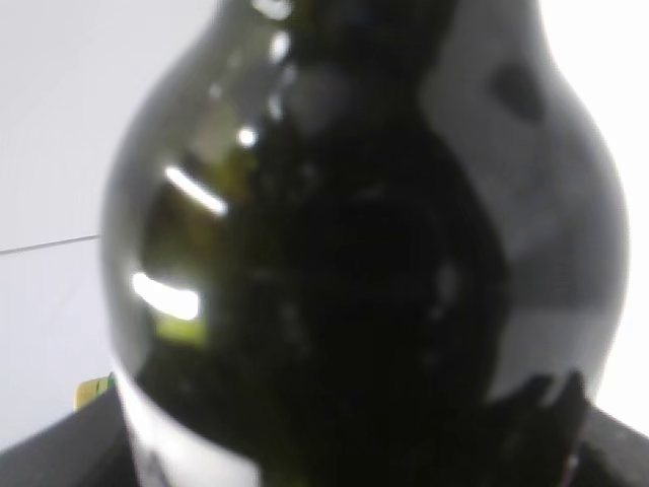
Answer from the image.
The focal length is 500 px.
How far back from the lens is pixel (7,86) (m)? 0.348 m
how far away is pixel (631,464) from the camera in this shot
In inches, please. 2.6 in
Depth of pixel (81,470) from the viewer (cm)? 6.3 cm
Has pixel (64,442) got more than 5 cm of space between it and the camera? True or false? true
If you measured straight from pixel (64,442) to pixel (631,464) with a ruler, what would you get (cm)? 7.7 cm
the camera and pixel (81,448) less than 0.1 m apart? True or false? true
